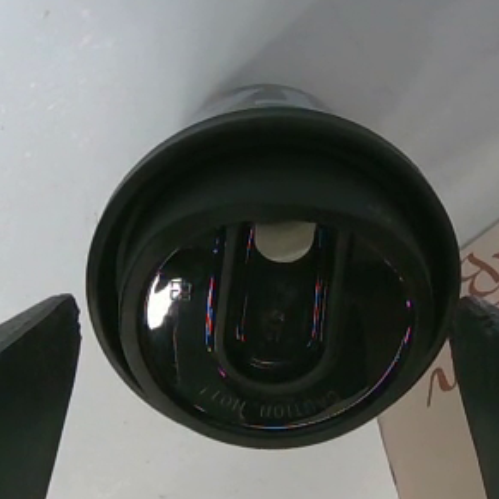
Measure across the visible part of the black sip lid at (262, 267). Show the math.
True size ≈ 7.7 cm
Endpoints: (150, 155), (395, 400)
Size in the image = √((395 − 150)² + (400 − 155)²) = 346 px
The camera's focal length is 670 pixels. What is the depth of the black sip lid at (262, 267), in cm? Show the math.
Depth = focal length × true size ÷ size in the image = 670 × 7.7 ÷ 346 = 14.9 cm
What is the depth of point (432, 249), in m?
0.147
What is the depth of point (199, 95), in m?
0.227
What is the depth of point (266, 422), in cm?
15.4
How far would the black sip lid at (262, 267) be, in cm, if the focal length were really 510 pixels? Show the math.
Depth = focal length × true size ÷ size in the image = 510 × 7.7 ÷ 346 = 11.3 cm
